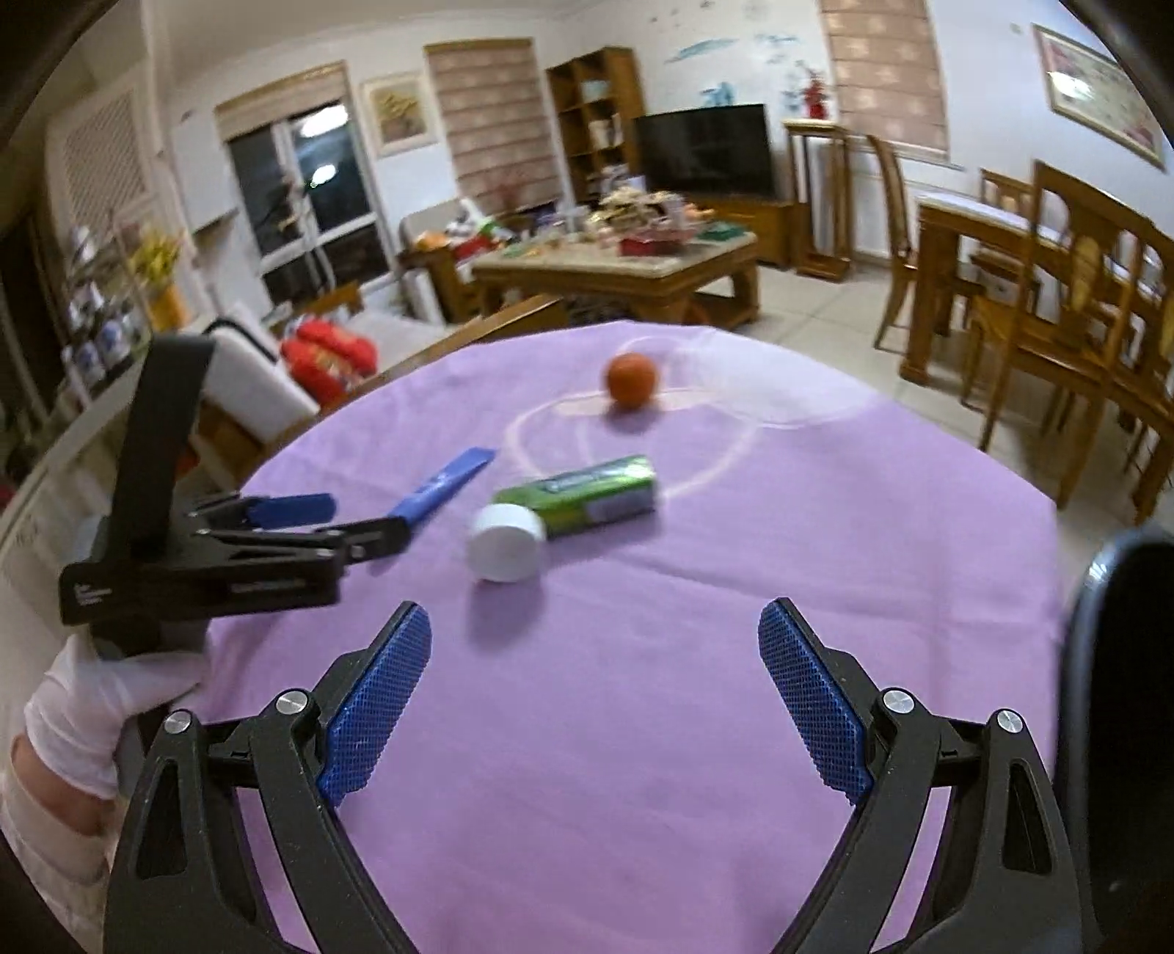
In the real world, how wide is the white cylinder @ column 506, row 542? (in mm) Approximately 36 millimetres
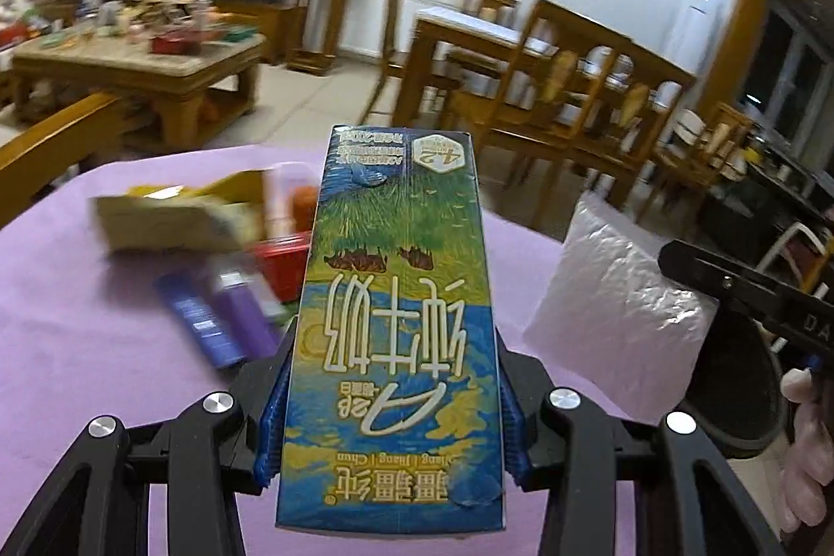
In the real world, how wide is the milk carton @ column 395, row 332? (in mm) Approximately 41 millimetres
